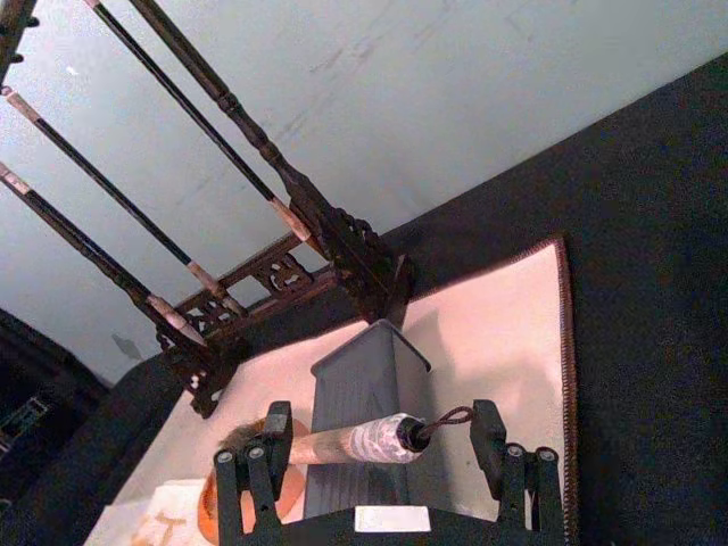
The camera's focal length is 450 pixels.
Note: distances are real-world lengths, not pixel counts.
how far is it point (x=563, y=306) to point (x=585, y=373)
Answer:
My estimate is 4.5 centimetres.
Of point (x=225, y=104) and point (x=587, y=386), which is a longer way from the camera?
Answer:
It would be point (x=225, y=104).
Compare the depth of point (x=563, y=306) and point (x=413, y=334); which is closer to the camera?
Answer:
It's point (x=563, y=306).
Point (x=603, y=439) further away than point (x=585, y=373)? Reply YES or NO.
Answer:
NO
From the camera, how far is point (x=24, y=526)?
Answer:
Approximately 62.9 centimetres.
